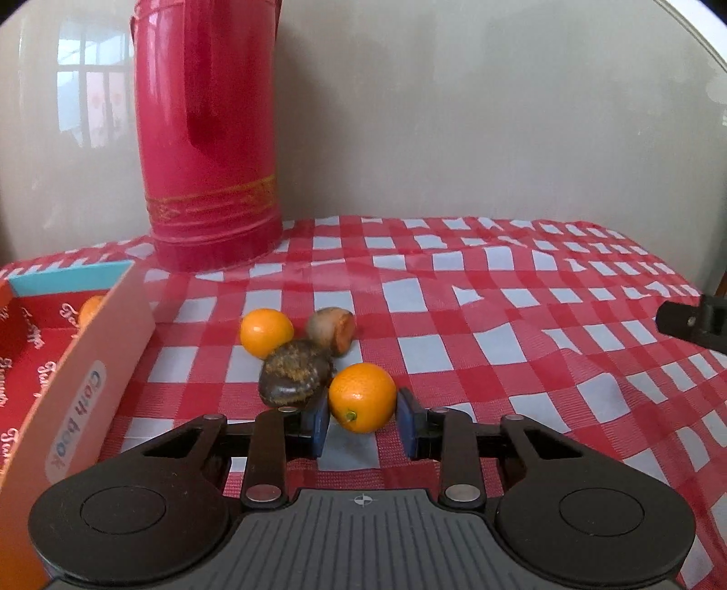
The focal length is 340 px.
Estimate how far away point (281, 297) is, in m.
0.267
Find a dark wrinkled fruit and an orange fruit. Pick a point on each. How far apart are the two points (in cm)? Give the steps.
Dark wrinkled fruit: pixel (299, 367), depth ≈ 17.1 cm
Orange fruit: pixel (362, 394), depth ≈ 13.6 cm
Difference across the image ≈ 3.3 cm
Depth difference = 17.1 - 13.6 = 3.5 cm
Straight-line distance = √(difference across the image² + depth difference²) = √(3.3² + 3.5²) = 4.8 cm
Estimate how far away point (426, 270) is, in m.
0.308
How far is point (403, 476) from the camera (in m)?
0.148
